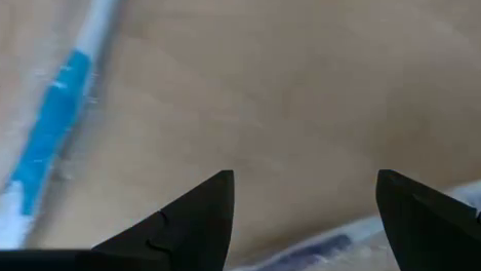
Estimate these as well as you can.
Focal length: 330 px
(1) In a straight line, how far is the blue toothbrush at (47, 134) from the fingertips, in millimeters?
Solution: 92
